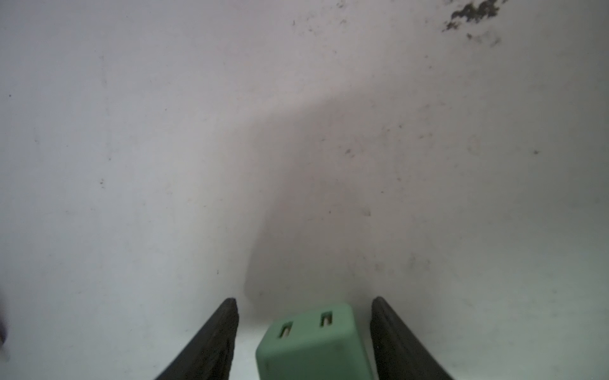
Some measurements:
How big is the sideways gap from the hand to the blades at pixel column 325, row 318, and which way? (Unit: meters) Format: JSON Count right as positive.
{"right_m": 0.010}

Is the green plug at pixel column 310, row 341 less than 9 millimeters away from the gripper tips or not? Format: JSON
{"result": false}

